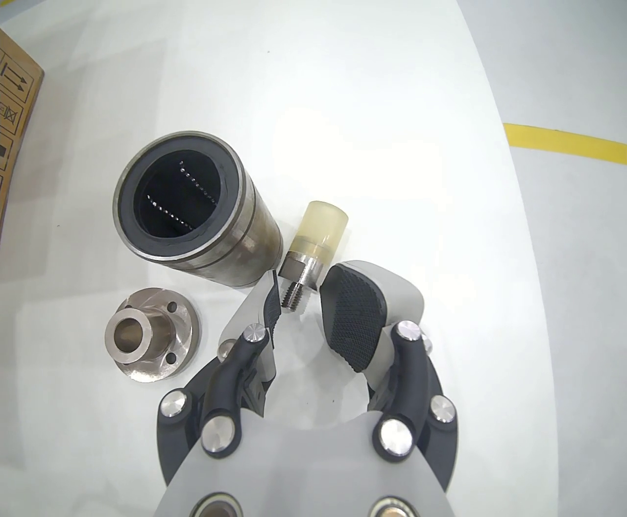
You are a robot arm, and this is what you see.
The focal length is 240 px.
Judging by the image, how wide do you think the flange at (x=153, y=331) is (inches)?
approx. 1.9 inches
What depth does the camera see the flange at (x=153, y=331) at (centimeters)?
approx. 12.3 centimeters
